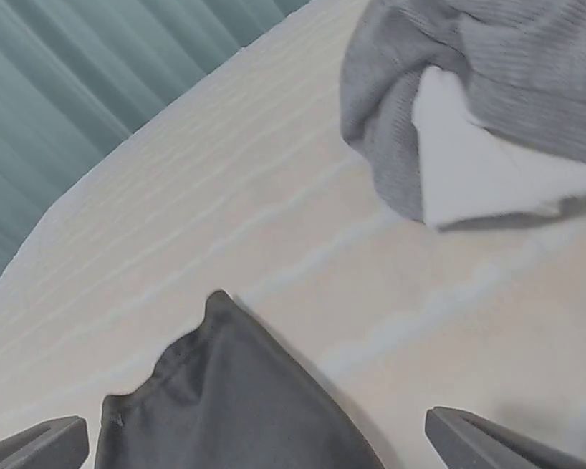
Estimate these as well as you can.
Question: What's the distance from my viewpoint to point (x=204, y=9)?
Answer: 46.0 inches from the camera.

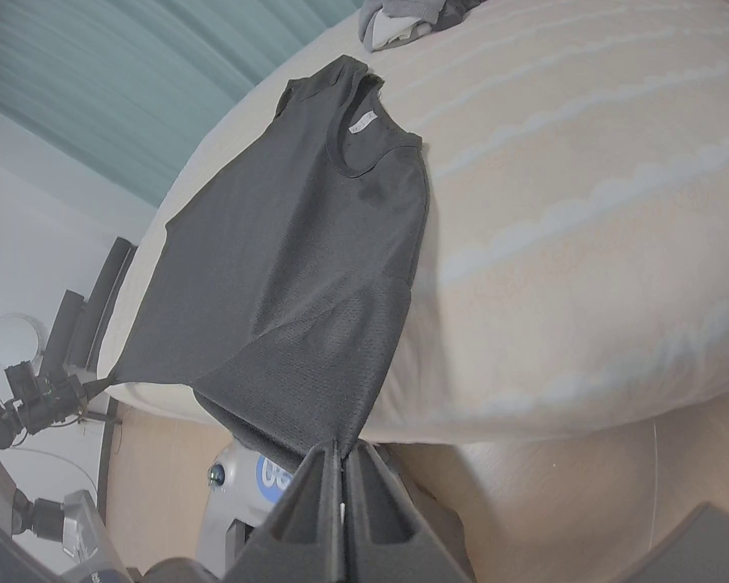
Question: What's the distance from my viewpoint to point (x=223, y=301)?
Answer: 9.7 inches from the camera.

